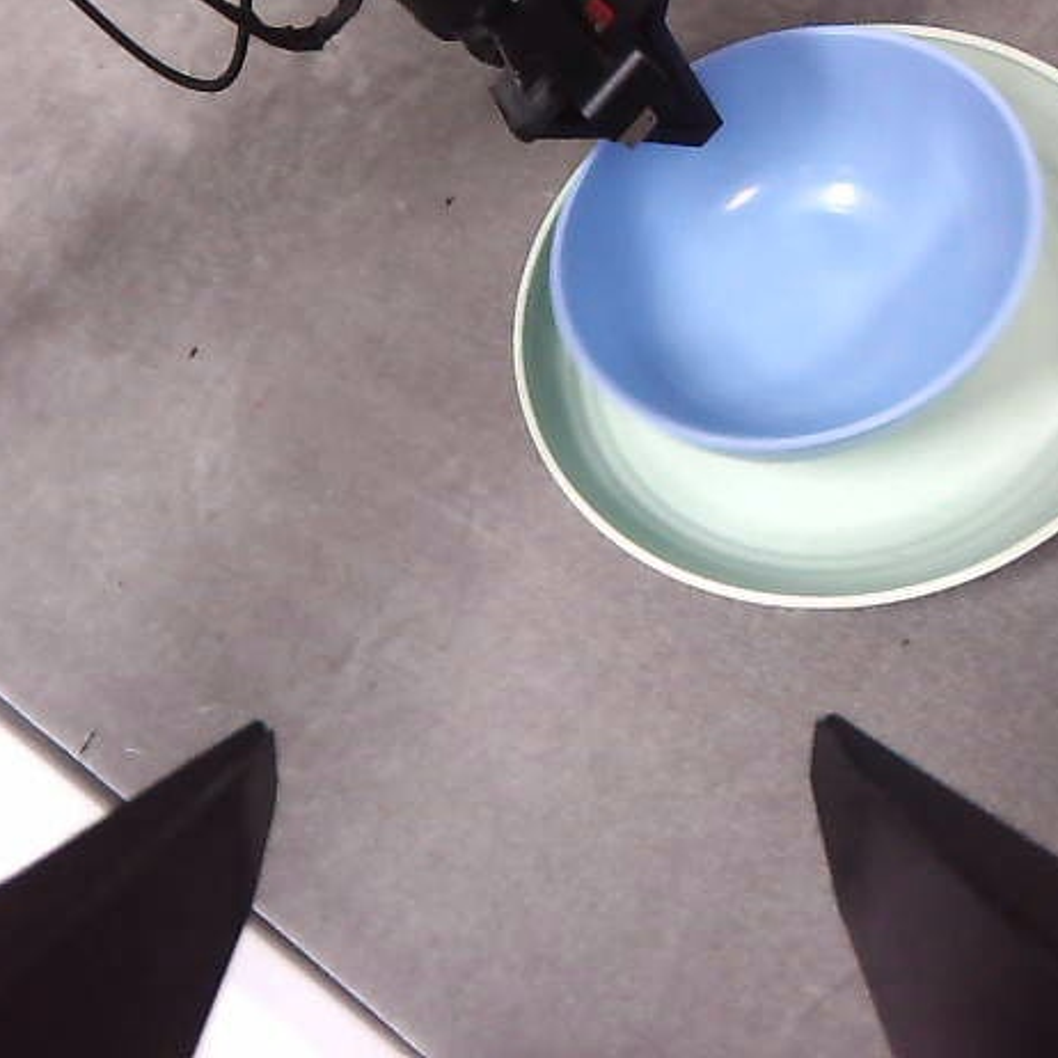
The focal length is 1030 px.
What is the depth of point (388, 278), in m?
0.407
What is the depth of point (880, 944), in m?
0.103
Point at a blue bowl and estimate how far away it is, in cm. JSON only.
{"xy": [798, 234], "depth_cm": 36.1}
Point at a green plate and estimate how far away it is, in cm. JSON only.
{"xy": [937, 509], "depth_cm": 31.2}
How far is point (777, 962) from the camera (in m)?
0.290
